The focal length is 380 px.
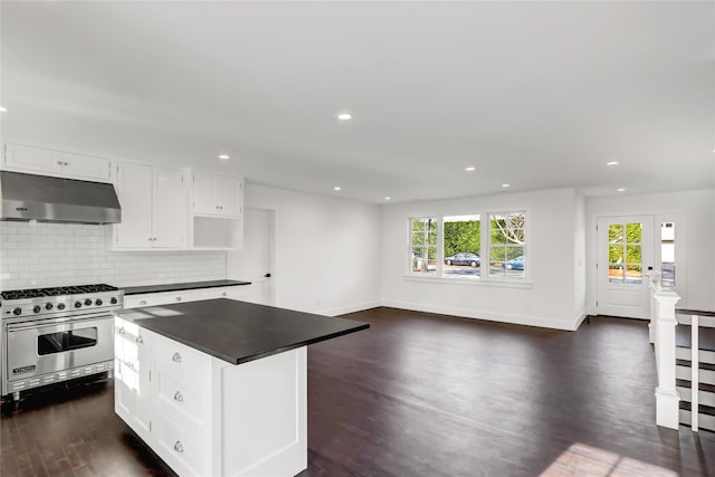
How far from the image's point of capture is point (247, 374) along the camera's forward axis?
6.95 feet

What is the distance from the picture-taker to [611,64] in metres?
2.09

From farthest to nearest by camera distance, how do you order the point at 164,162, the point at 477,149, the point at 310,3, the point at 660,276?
1. the point at 660,276
2. the point at 164,162
3. the point at 477,149
4. the point at 310,3

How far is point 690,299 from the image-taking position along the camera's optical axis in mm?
6629

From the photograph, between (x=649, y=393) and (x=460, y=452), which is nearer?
(x=460, y=452)

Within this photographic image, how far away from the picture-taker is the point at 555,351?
5.05m

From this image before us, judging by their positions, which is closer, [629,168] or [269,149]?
[269,149]

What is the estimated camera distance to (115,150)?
398 cm

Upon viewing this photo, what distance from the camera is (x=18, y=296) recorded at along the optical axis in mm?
3492

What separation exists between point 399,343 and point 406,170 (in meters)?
2.46

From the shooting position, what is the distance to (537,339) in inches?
225

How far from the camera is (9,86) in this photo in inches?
93.8

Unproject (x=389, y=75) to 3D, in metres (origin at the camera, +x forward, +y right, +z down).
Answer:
(2.22, 0.19, -0.95)

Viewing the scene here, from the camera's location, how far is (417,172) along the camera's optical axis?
505cm

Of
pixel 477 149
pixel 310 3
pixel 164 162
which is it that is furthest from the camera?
pixel 164 162

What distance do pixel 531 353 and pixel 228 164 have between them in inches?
178

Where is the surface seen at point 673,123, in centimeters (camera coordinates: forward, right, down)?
(307, 255, -93)

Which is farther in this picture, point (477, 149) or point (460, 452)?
point (477, 149)

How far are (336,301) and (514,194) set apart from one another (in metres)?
3.93

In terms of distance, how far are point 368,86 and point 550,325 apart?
576 cm

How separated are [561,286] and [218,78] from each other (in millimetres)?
6181

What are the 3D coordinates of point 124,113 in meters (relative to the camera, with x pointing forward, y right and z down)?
(2.88, -1.77, -0.95)

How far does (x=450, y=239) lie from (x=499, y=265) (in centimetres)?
115
